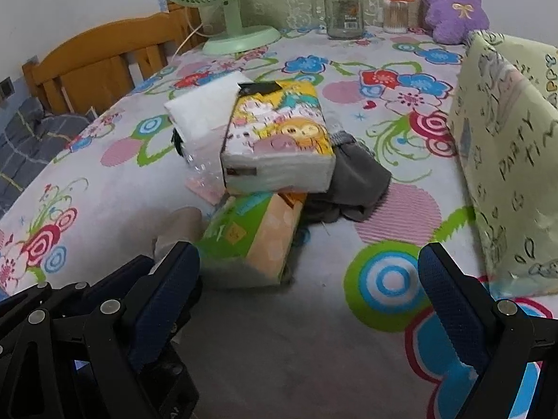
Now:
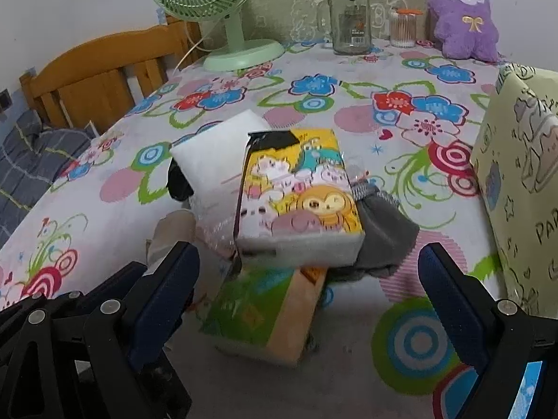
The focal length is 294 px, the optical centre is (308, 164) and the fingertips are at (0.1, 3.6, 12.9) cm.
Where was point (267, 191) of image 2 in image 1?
[251, 122]
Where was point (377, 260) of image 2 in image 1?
[350, 197]
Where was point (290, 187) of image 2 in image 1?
[272, 120]
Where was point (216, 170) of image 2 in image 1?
[207, 121]
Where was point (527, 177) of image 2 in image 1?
[490, 122]
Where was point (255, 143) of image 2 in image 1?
[244, 91]
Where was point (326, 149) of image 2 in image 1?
[305, 95]
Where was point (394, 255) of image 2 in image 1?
[366, 196]
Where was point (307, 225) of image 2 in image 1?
[284, 145]
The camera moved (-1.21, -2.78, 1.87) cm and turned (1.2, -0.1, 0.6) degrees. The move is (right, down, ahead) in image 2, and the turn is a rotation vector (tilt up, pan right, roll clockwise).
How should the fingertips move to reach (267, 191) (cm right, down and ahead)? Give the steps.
Same point in image 1: (251, 122)
Lens distortion: small
With the camera's turn undone = (251, 122) rotated by (-1.2, 0.1, -0.6) degrees = (251, 129)
Disparity in y = 129 - 191 = -62 px
Pixels from centre = 129 - 164 = -35 px
Depth = (focal length × move down - pixels from centre × move ahead) / disparity = (294 × (-2.78) - (-35) × 1.87) / (-62) = (-817.32 - (-65.45)) / (-62) = -751.87 / (-62) = 12.1 cm
Right of the camera = (x - centre x) × depth / focal length = (267 - 308) × 12.1 / 294 = -1.7 cm
Down from the camera = (y - centre y) × depth / focal length = (191 - 164) × 12.1 / 294 = 1.1 cm
Offset = (right, down, depth) - fingertips = (-1.7, 1.1, 12.1) - (0.1, 3.6, 12.9) = (-1.8, -2.5, -0.8) cm
Between the fingers? no
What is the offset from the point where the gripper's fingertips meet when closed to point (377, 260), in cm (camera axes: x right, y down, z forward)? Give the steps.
Same point in image 1: (350, 197)
Lens distortion: too large to triangulate
Depth ≈ 14.7 cm
Right of the camera ≈ 3.7 cm
Down from the camera ≈ 5.1 cm
Offset = (right, down, depth) - fingertips = (3.7, 5.1, 14.7) - (0.1, 3.6, 12.9) = (3.6, 1.5, 1.8) cm
Between the fingers? no
